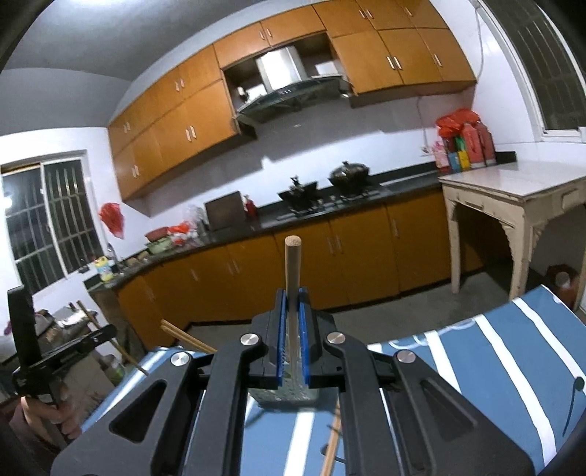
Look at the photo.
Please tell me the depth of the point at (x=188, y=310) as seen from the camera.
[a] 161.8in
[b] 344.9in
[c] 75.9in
c
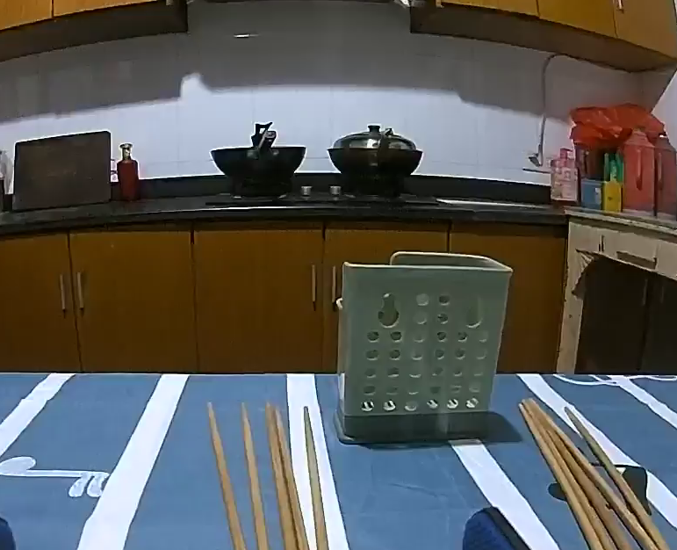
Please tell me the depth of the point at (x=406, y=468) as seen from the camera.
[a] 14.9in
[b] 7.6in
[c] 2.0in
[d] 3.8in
a
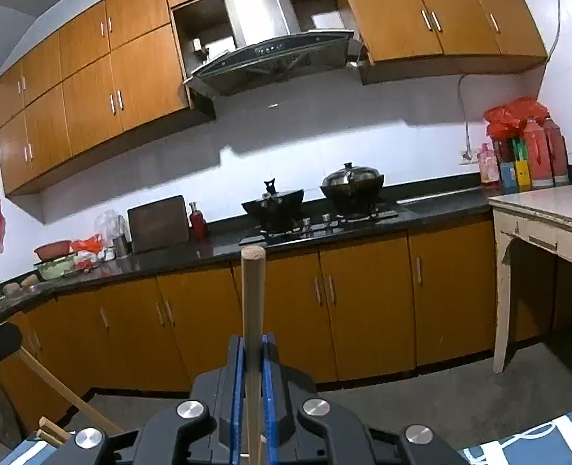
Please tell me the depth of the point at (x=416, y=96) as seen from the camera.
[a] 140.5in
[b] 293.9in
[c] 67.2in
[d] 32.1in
c
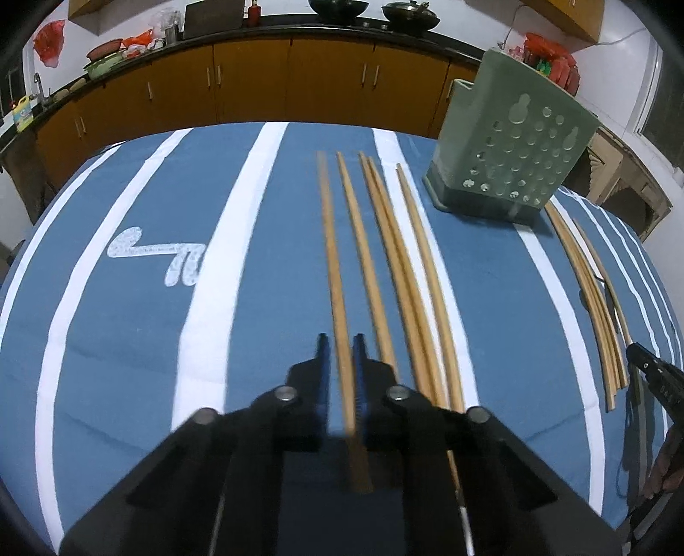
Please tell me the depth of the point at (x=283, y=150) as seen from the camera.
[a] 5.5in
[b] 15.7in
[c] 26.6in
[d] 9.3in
d
